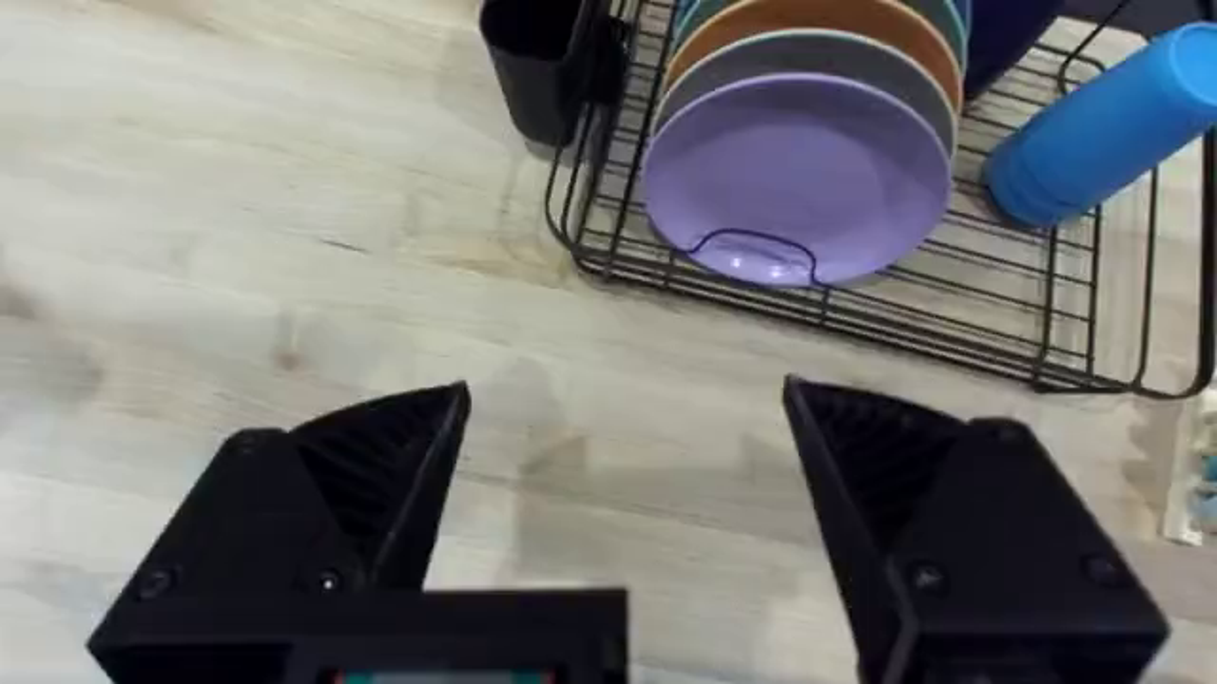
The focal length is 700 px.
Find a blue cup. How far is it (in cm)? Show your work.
Position in the image: (1101, 124)
Edge pixels: (1084, 82), (1145, 174)
Apparent span = sqrt((1145 - 1084)**2 + (174 - 82)**2) = 110 px
Physical span ~ 6.8 cm
Depth = focal length * physical span / apparent span = 700 * 6.8 / 110 = 43.3 cm
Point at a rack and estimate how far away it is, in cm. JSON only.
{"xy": [628, 257], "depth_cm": 47.5}
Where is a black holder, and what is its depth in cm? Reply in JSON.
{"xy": [542, 69], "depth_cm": 37.5}
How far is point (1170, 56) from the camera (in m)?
0.377
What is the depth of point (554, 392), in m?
0.460
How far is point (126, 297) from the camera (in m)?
0.451
